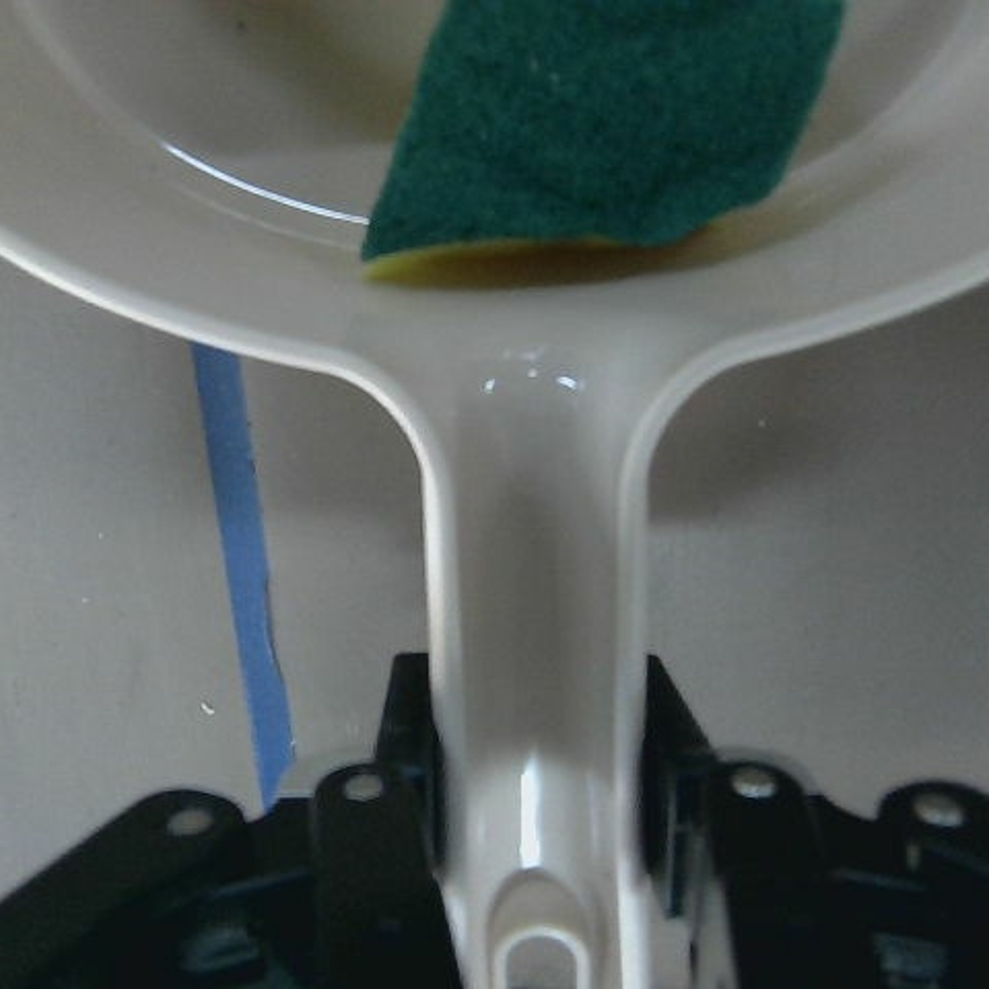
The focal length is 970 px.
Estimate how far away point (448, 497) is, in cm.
13.9
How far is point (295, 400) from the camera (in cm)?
20.8
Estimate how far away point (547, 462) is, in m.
0.141
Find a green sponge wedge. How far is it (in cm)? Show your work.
Location: (621, 122)
Endpoints: (402, 130), (800, 130)
Span in the image = 800 − 402 = 398 px
Physical span ≈ 6.4 cm
Distance = focal length × physical span / span in the image = 970 × 6.4 / 398 = 15.6 cm
